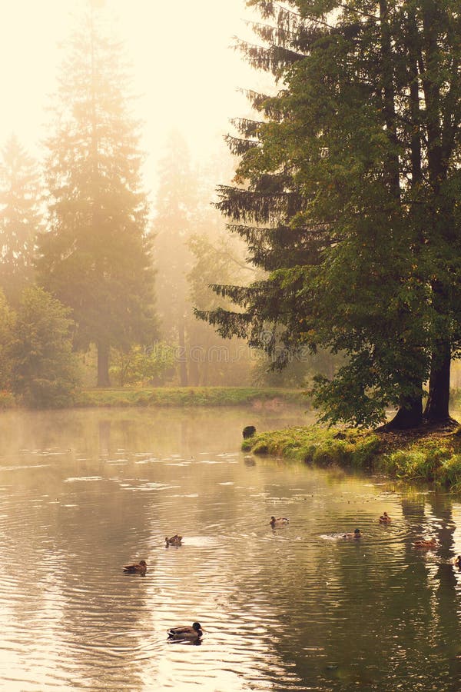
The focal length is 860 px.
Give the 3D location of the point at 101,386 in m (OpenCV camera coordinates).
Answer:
(-10.73, 3.34, 71.50)

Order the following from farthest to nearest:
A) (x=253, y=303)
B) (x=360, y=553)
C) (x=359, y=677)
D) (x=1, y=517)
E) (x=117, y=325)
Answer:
(x=117, y=325) → (x=253, y=303) → (x=1, y=517) → (x=360, y=553) → (x=359, y=677)

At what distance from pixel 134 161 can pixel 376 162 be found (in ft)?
181

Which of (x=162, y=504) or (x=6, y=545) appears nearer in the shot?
(x=6, y=545)

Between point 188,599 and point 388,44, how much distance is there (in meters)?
17.5

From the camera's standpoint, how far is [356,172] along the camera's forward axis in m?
20.6

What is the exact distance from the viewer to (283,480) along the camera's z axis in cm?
2405

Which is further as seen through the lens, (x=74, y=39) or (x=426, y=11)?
(x=74, y=39)

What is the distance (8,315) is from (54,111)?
791 inches

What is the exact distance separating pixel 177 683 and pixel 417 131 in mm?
18256

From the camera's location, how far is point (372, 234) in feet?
72.0

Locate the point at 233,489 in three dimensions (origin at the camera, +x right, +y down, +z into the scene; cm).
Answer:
(7, 374, 2253)

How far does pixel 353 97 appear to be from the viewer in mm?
22953

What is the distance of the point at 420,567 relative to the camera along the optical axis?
12875 mm

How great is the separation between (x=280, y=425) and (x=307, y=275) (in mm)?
23671

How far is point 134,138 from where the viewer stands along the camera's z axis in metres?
74.3

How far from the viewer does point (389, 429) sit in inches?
1094

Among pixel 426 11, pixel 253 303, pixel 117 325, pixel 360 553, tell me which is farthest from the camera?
pixel 117 325

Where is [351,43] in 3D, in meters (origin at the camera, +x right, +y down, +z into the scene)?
(3.26, -8.14, 23.22)

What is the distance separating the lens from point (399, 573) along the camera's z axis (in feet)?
41.5

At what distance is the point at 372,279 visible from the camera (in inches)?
864

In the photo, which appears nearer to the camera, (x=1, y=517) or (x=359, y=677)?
(x=359, y=677)

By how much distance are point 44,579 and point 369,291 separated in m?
11.5
